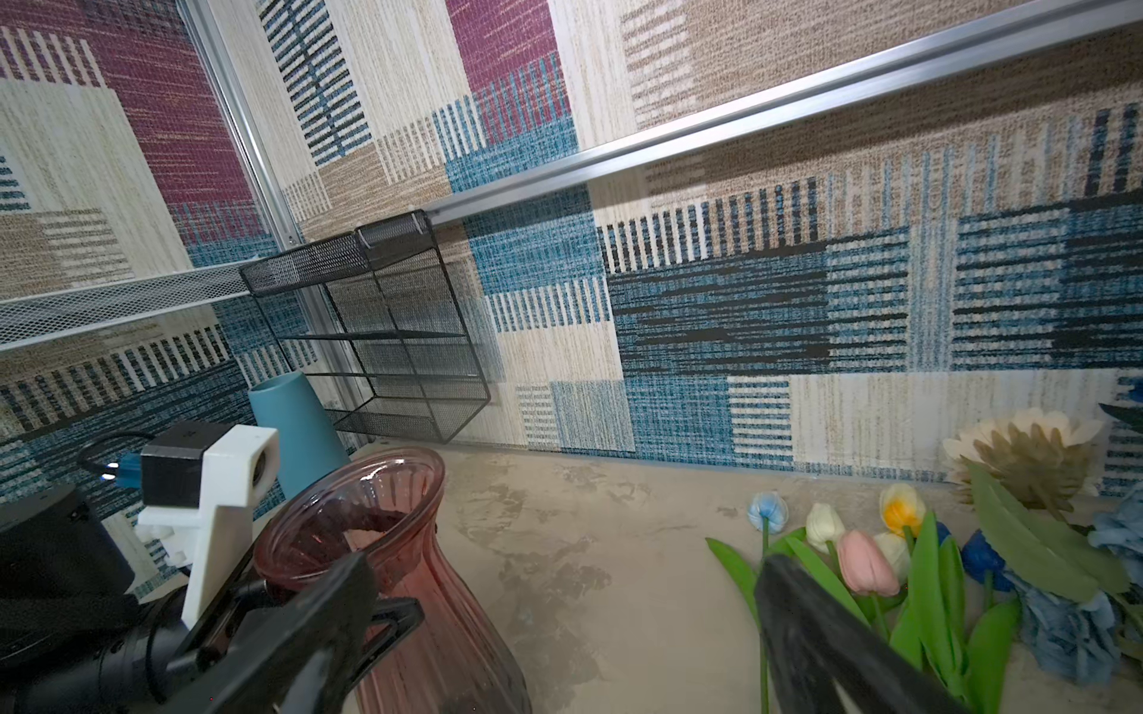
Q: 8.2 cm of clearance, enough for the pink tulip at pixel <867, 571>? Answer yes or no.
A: yes
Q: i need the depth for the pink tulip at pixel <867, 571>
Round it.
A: about 31 cm
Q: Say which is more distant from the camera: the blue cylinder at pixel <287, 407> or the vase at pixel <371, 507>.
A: the blue cylinder
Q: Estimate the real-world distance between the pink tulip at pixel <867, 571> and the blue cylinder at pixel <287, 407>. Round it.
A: about 67 cm
